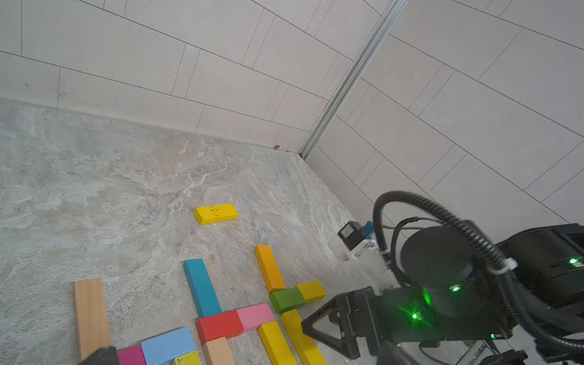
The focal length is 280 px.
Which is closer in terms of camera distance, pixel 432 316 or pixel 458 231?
pixel 458 231

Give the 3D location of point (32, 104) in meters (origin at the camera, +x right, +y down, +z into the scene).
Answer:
(-0.490, -0.140, 0.465)

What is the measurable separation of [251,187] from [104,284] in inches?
15.86

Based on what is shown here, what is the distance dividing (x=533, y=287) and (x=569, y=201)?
0.523m

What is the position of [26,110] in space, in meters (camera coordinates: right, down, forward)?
(-0.474, -0.122, 0.437)

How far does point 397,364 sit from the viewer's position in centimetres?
8.2

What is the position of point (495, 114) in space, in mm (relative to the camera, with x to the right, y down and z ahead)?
(470, -147, 751)

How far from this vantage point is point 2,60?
1.396 feet

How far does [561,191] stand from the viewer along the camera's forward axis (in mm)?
673

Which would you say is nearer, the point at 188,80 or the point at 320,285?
the point at 320,285

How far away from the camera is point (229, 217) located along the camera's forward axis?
532 mm

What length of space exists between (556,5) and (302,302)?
30.82 inches

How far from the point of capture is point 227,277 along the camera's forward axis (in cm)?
43.1

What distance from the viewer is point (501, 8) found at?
0.757m

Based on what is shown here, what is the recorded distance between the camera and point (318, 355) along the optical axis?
413mm

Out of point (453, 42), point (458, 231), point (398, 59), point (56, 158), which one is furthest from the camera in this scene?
point (398, 59)

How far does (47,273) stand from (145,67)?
455 millimetres

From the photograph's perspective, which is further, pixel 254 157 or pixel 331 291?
pixel 254 157

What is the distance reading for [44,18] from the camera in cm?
43.3

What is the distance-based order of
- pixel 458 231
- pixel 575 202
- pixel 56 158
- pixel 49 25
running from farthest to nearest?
pixel 575 202 > pixel 49 25 > pixel 56 158 > pixel 458 231

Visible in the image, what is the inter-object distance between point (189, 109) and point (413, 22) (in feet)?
2.228

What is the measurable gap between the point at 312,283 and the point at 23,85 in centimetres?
64.4

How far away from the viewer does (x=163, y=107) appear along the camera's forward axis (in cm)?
66.0
